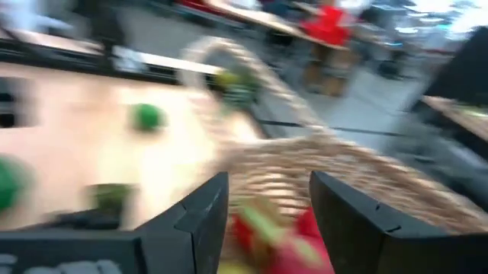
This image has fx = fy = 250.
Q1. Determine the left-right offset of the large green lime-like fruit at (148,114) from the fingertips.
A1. left by 20.1 cm

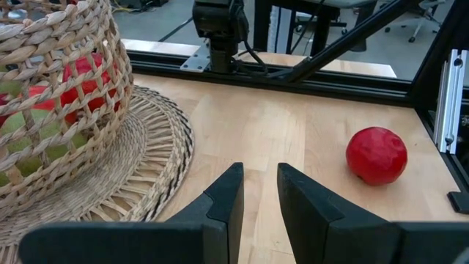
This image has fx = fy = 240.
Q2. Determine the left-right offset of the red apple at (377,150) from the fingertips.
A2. right by 14.6 cm

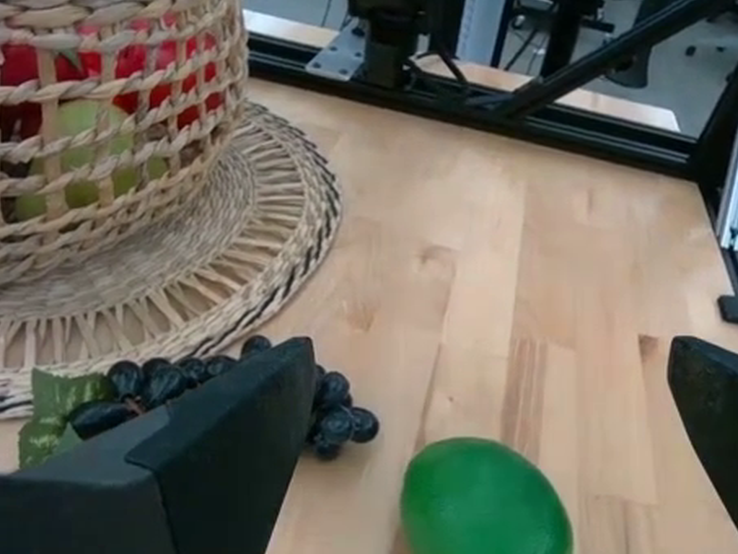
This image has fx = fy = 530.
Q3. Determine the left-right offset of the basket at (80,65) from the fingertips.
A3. left by 16.9 cm

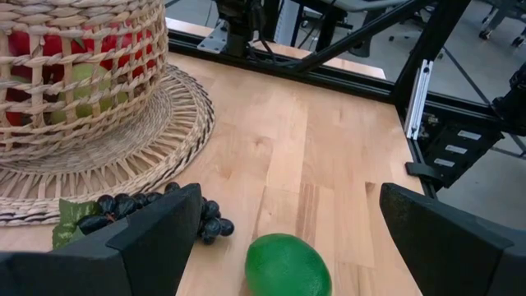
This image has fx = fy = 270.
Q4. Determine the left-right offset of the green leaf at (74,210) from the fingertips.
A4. left by 17.9 cm

